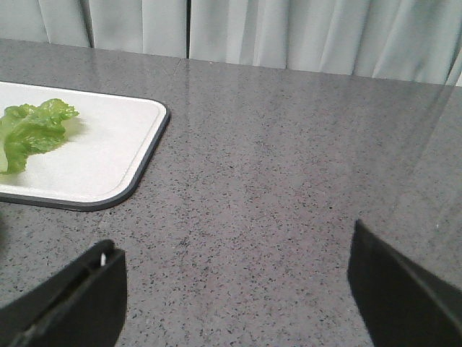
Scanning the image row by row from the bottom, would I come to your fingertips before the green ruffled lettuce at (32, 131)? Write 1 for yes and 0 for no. 1
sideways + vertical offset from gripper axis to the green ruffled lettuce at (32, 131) Left 23.8cm; down 4.1cm
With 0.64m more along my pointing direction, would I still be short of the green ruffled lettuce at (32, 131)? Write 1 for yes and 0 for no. 0
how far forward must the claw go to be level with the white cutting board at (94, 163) 28.8cm
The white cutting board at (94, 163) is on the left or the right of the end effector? Left
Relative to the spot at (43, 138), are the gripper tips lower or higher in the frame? Lower
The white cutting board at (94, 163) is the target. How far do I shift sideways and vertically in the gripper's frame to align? Left 16.0cm; down 7.1cm
